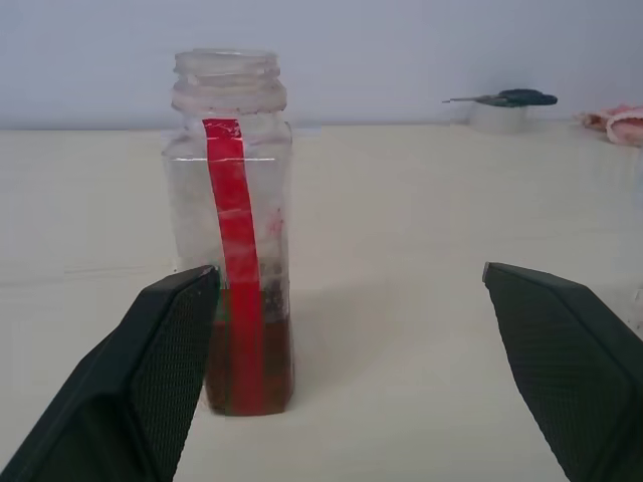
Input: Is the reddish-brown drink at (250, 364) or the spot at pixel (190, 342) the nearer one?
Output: the spot at pixel (190, 342)
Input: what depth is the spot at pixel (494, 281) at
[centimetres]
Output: ~9.9 cm
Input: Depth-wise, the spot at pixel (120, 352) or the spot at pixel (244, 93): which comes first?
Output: the spot at pixel (120, 352)
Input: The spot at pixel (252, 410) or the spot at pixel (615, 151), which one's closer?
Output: the spot at pixel (252, 410)
